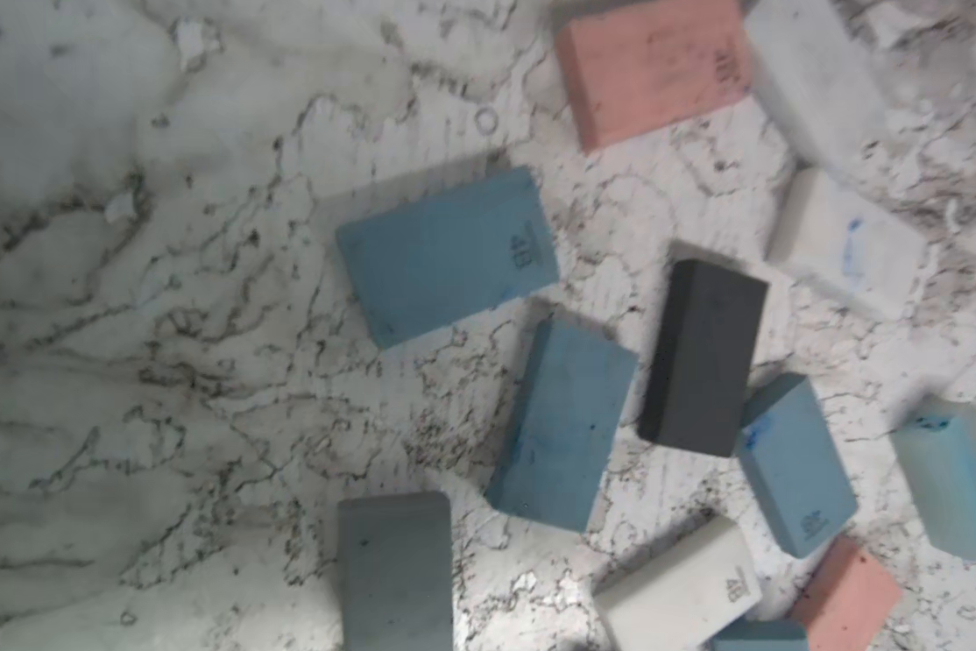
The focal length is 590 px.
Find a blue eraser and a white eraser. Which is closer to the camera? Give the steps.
Blue eraser: pixel (459, 253), depth: about 12.3 cm
White eraser: pixel (669, 607), depth: about 15.2 cm
Compare the depths: 12.3 < 15.2
Closer to the camera: blue eraser
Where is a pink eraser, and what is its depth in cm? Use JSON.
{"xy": [652, 60], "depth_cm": 13.1}
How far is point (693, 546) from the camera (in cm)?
15.5
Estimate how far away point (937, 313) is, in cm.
18.1
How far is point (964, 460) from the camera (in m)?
0.172
